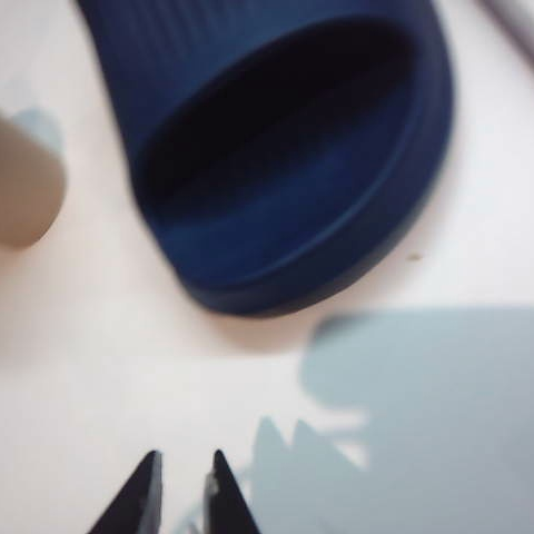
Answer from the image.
How far does the arm still need to advance before the fingertips are even with the slipper at 285,122?
Answer: 10.3 centimetres
Which horizontal and vertical shift centers the end effector on the slipper at 285,122?
Answer: Right by 2.4 centimetres and up by 3.5 centimetres
